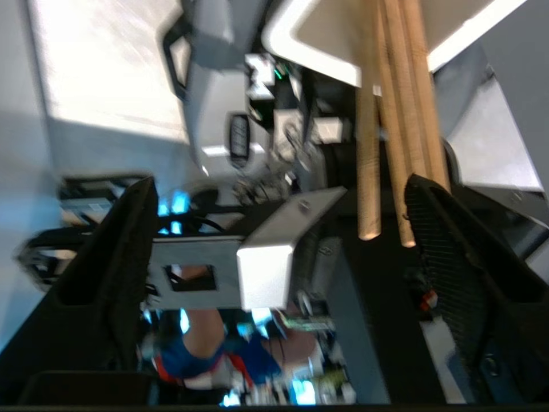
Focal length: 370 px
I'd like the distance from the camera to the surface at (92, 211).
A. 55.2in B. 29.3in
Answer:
A.
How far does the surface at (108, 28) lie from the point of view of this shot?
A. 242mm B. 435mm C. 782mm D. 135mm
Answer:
C.
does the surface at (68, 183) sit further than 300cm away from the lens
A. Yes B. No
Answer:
B.
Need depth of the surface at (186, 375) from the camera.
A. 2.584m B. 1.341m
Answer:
B.
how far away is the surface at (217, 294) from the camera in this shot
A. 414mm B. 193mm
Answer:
A.
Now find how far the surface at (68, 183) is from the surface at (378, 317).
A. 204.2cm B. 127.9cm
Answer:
B.
